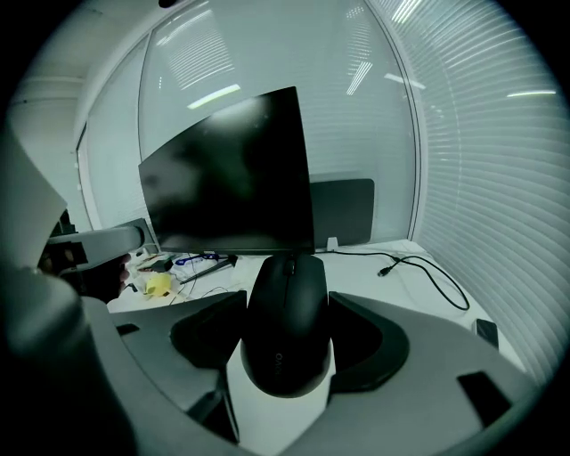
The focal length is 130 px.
Query: The black computer mouse located at (x=288, y=320) or the point at (x=202, y=153): which one is nearer the camera?
Result: black computer mouse located at (x=288, y=320)
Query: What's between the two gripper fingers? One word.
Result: mouse
Query: The point at (x=390, y=157) to the black computer mouse located at (x=288, y=320), how far (millimeters)?
Result: 584
Query: From the camera's viewpoint, is the point at (x=390, y=157) closer in than the point at (x=389, y=214)? True or false?
Result: true
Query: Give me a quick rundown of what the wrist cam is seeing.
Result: The gripper has a black computer mouse between its fingers, above a white desk. Behind it are a dark monitor, a grey panel-like object, a black cable and some clutter on the left. Glass partitions and window blinds surround the desk.
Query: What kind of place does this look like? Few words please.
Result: an office workspace
Query: The point at (x=248, y=253): more than 200 mm from the lens or not? True or false?
Result: true
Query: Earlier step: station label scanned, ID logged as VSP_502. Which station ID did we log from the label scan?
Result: The logged station ID was VSP_502.
